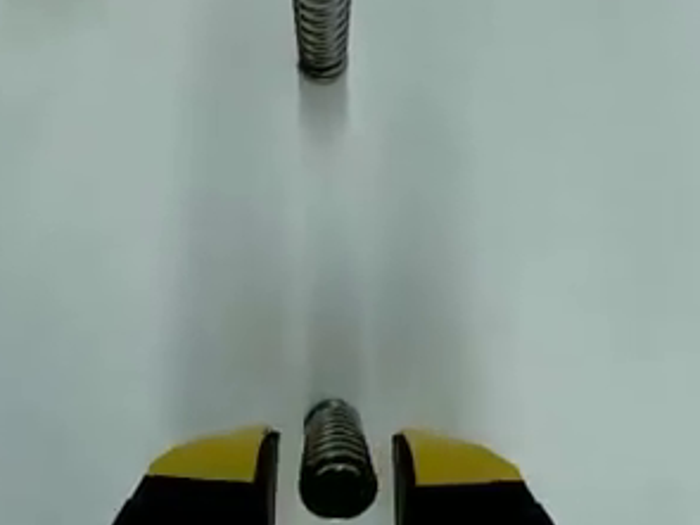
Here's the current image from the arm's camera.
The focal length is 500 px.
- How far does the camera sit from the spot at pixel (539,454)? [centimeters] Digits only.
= 15.0
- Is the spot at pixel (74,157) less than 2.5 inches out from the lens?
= no
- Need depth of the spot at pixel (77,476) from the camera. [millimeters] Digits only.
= 140
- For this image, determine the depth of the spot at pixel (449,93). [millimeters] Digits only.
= 160
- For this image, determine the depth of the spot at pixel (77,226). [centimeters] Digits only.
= 14.9
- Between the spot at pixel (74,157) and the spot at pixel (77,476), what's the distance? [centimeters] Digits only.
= 10.9
